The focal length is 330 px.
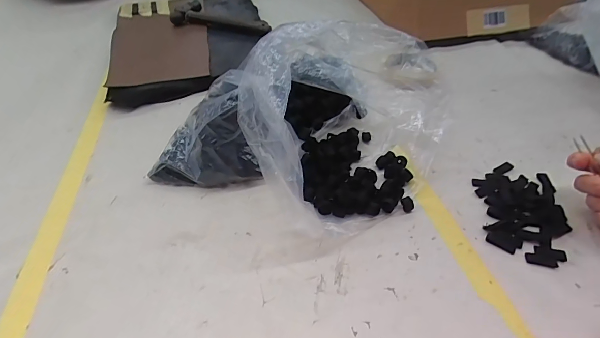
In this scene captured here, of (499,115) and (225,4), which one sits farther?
(225,4)

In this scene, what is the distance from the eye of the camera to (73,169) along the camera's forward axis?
40.2 centimetres

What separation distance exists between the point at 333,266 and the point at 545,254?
0.203 meters

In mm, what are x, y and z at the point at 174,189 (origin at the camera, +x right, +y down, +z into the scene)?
(-141, 23, 376)

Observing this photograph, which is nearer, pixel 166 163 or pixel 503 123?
pixel 166 163

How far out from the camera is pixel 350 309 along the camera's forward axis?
0.924ft

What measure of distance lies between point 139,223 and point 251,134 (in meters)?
0.161

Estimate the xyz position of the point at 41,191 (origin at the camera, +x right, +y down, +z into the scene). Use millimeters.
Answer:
(-289, 25, 375)

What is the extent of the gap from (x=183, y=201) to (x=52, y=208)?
0.139 meters

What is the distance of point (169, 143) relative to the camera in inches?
15.80

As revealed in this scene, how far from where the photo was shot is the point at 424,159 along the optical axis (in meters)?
0.397

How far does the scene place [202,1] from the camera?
2.400ft

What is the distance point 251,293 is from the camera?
0.290 meters

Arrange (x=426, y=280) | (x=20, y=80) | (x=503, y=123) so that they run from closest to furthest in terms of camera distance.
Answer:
(x=426, y=280), (x=503, y=123), (x=20, y=80)

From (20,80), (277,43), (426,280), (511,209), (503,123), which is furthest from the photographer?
(20,80)

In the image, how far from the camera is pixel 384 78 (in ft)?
1.329

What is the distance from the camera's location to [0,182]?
390 mm

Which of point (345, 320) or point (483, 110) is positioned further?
point (483, 110)

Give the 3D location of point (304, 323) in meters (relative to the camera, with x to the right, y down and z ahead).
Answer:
(0.004, 0.125, 0.271)

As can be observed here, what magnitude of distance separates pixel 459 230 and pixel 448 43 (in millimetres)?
430

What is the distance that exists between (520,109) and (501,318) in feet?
1.129

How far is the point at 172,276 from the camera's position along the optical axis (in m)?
0.301

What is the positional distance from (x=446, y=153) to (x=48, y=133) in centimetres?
52.1
